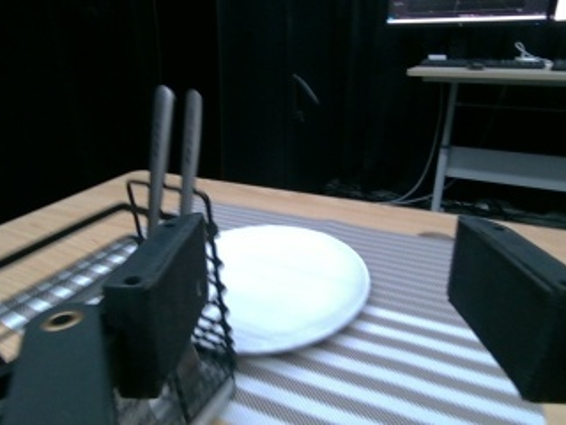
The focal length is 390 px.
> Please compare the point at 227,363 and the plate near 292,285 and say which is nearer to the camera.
the point at 227,363
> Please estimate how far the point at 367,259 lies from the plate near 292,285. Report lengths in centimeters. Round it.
approximately 10 centimeters
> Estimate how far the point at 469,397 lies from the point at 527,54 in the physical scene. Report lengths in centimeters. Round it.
approximately 164 centimeters
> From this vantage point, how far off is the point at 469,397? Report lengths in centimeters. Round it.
approximately 26 centimeters
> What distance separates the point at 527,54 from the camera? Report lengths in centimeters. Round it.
approximately 146 centimeters
